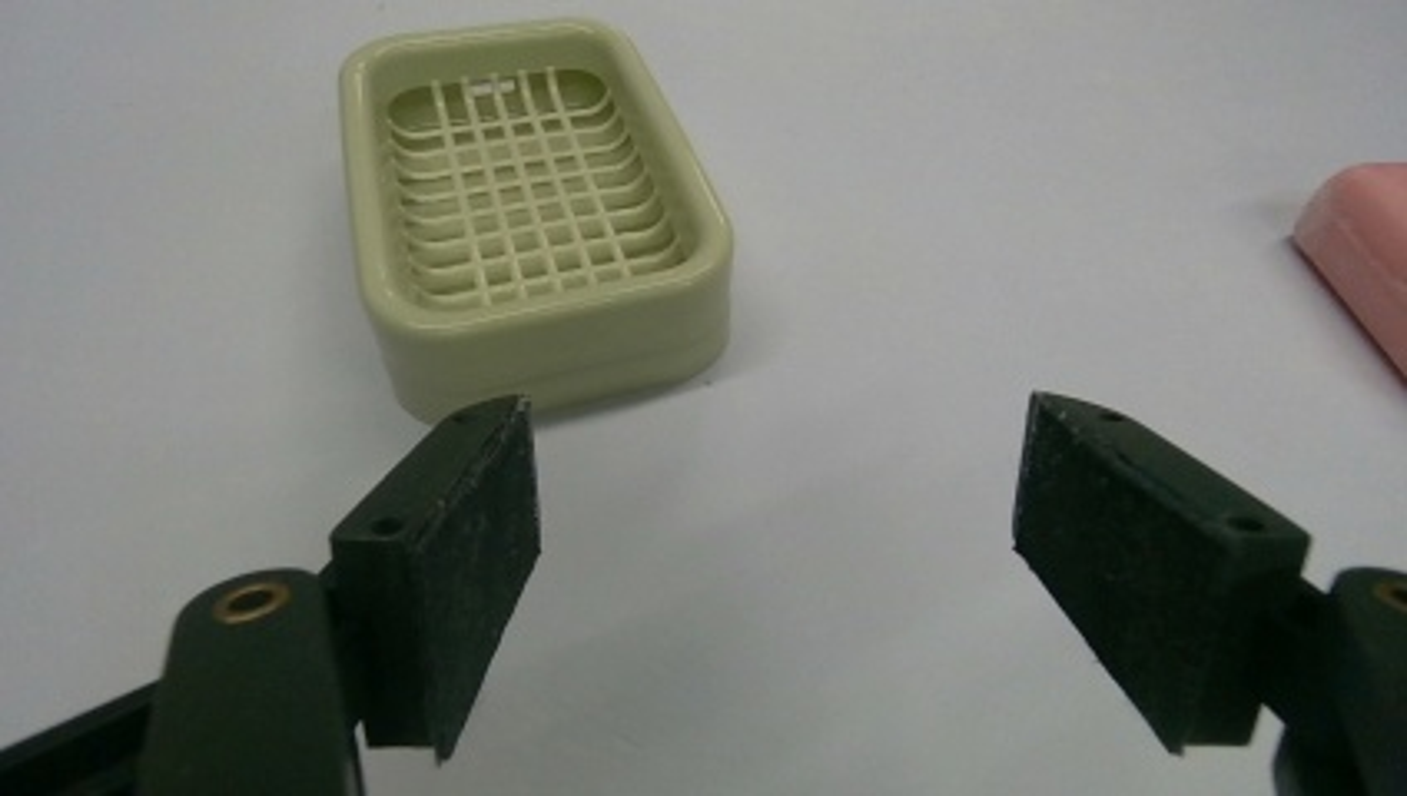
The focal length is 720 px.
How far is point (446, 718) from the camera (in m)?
0.07
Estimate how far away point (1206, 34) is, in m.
0.31
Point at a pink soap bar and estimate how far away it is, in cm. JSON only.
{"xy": [1352, 230], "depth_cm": 20.9}
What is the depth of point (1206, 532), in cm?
6.8
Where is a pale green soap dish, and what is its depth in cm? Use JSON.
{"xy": [545, 233], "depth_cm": 19.0}
